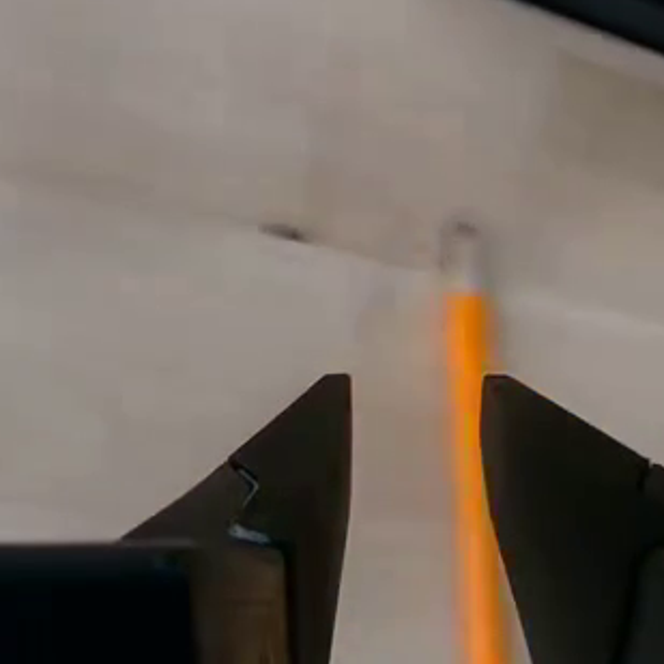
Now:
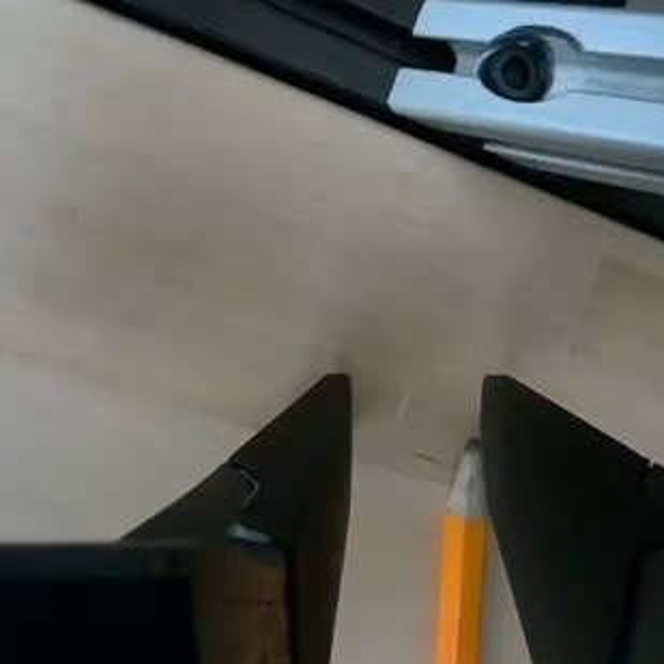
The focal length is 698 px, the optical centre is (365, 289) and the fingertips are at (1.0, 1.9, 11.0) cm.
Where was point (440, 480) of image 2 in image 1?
[428, 268]
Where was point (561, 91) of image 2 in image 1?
out of view
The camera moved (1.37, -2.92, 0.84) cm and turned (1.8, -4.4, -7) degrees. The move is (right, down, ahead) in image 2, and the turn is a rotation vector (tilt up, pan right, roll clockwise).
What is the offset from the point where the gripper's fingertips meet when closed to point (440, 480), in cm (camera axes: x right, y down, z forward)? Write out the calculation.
In image 1: (428, 268)
Lens distortion: small
With the camera's turn undone = (428, 268) rotated by (-1.8, 4.4, 7) degrees = (483, 301)
Disparity in y = 301 − 480 = -179 px
Pixels from centre = 301 − 289 = 12 px
Depth = (focal length × move down − pixels from centre × move ahead) / disparity = (698 × (-2.92) − 12 × 0.84) / (-179) = (-2038.16 − 10.08) / (-179) = -2048.24 / (-179) = 11.4 cm
Right of the camera = (x − centre x) × depth / focal length = (440 − 365) × 11.4 / 698 = 1.2 cm
Down from the camera = (y − centre y) × depth / focal length = (480 − 289) × 11.4 / 698 = 3.1 cm
From the fingertips = (right, down, depth) − fingertips = (1.2, 3.1, 11.4) − (1.0, 1.9, 11.0) = (0.2, 1.2, 0.4) cm
Between the fingers? maybe
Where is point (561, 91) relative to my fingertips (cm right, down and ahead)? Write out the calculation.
In image 1: out of view, so can't triangulate
Estimated depth ≈ 10.1 cm
Right of the camera = (x − centre x) × depth / focal length = (561 − 365) × 10.1 / 698 = 2.8 cm
Down from the camera = (y − centre y) × depth / focal length = (91 − 289) × 10.1 / 698 = -2.9 cm
From the fingertips = (right, down, depth) − fingertips = (2.8, -2.9, 10.1) − (1.0, 1.9, 11.0) = (1.8, -4.8, -0.9) cm
Between the fingers? no
